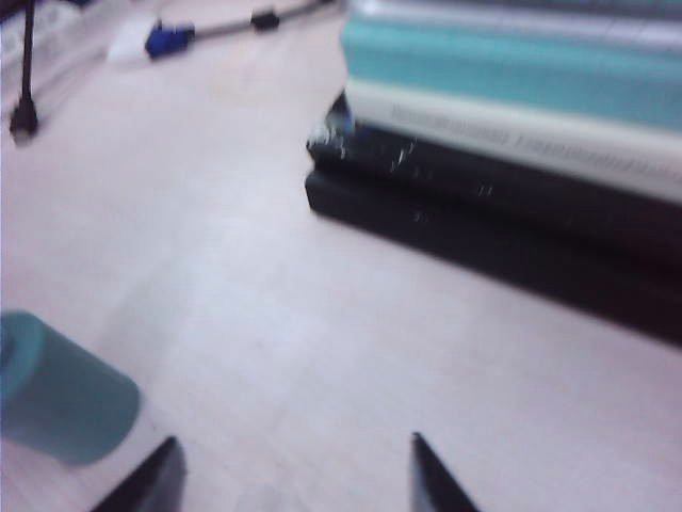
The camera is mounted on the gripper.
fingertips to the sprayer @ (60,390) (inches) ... 5.8
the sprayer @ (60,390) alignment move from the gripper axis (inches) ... left: 4.2, then down: 2.6
